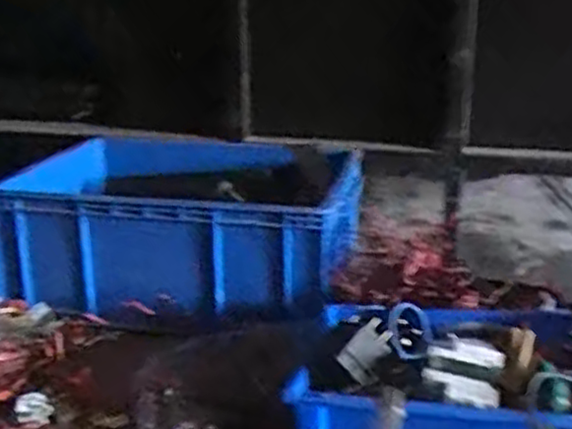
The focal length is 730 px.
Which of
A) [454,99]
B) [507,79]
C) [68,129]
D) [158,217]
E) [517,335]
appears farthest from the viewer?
[68,129]

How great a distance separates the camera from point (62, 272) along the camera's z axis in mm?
1035

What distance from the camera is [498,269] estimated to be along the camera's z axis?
1493 millimetres

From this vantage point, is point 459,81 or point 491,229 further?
point 491,229

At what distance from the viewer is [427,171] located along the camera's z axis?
140.4 cm

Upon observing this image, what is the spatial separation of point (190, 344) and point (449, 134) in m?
0.705

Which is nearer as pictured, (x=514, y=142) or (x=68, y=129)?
(x=514, y=142)

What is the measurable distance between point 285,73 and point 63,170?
41.5cm

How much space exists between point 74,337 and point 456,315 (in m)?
0.496

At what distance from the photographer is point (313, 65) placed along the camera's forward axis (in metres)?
1.290

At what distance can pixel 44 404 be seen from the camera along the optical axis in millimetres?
804

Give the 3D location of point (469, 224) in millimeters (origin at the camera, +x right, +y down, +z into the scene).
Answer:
(371, 21, 1475)

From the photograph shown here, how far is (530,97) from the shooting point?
1.187 m

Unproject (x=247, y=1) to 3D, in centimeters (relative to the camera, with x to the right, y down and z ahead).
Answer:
(-6.0, -33.5, 115.0)

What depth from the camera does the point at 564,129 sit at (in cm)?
120.1

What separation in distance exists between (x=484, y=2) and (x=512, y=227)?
50.3 centimetres

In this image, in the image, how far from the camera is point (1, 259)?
3.341 feet

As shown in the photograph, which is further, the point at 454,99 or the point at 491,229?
the point at 491,229

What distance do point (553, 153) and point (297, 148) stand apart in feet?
1.404

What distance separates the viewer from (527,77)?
117.6cm

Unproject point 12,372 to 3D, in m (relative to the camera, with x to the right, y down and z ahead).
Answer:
(-0.316, 0.183, 0.849)

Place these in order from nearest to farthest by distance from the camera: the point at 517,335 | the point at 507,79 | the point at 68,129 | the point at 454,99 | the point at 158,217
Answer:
1. the point at 517,335
2. the point at 158,217
3. the point at 507,79
4. the point at 454,99
5. the point at 68,129

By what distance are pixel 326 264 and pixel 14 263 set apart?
1.443 ft
